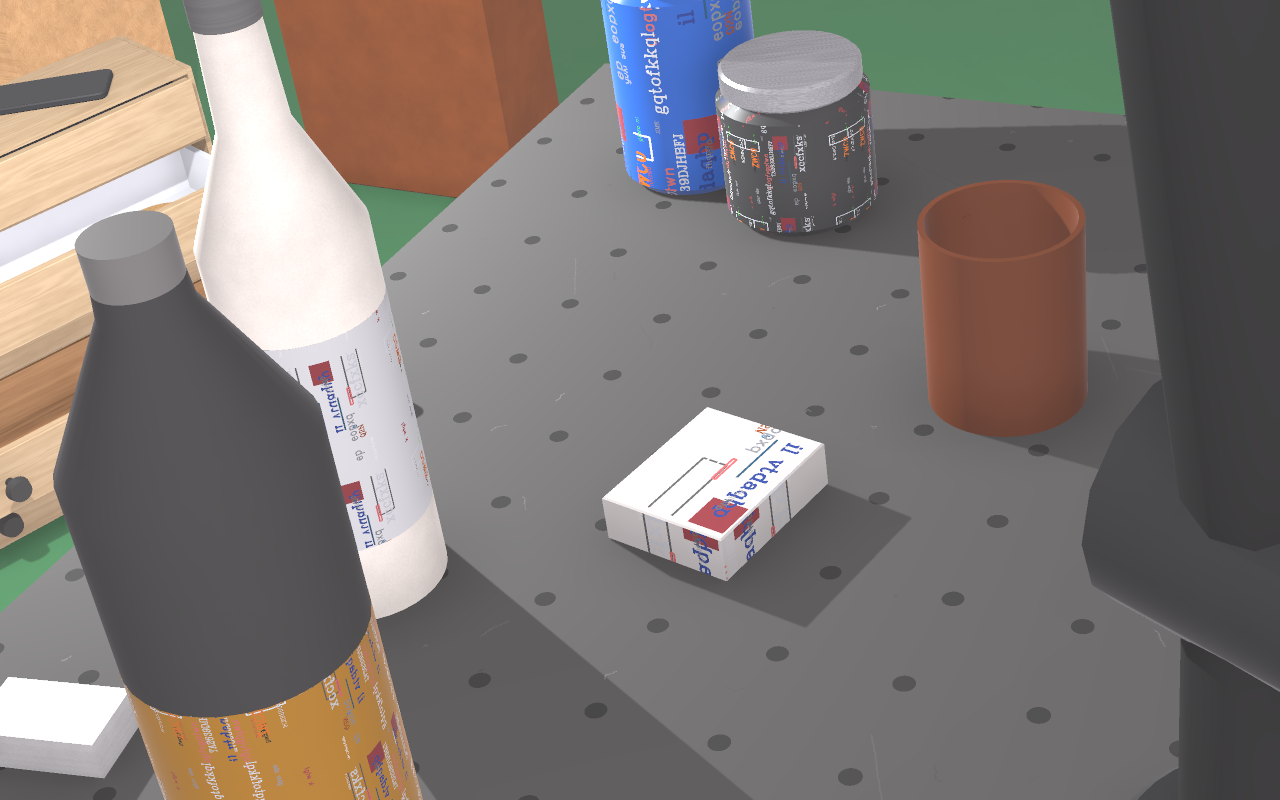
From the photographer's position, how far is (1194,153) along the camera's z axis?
524mm

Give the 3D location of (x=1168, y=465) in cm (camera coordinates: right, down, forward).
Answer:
(16.1, 2.0, 63.3)

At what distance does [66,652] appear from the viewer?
3.173 feet

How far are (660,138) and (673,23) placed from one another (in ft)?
0.248

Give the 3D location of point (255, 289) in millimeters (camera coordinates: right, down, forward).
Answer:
(-159, -46, 860)

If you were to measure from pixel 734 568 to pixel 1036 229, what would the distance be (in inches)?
9.28

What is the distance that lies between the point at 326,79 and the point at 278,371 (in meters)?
2.253

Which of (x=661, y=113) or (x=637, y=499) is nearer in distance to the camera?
(x=637, y=499)

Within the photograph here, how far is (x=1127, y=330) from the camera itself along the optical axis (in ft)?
3.529

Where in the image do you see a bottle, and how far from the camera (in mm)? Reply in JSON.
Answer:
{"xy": [313, 297], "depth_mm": 865}

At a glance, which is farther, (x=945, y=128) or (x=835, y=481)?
(x=945, y=128)

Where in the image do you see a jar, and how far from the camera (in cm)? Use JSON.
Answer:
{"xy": [796, 133], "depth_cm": 115.9}

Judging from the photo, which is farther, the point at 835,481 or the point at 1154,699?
the point at 835,481

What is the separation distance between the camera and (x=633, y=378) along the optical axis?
109.9cm

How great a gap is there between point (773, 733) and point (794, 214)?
0.410 metres

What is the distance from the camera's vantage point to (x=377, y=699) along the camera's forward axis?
714 mm

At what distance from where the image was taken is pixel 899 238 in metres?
1.185

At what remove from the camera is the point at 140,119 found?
2.288m

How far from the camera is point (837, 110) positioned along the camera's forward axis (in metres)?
1.161
